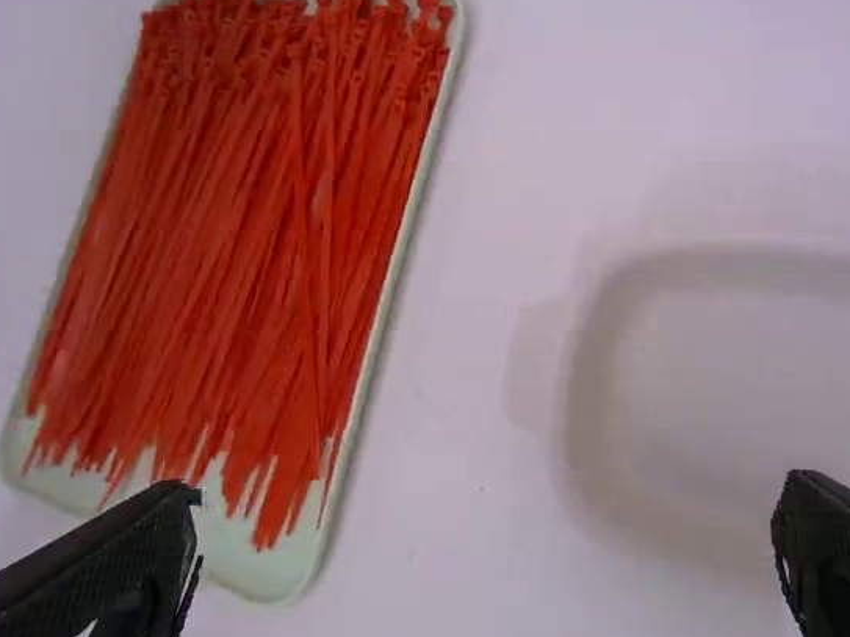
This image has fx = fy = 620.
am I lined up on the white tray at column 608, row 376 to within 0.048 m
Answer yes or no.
No.

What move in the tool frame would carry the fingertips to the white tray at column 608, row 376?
Right: 0.060 m / down: 0.100 m / forward: 0.185 m.

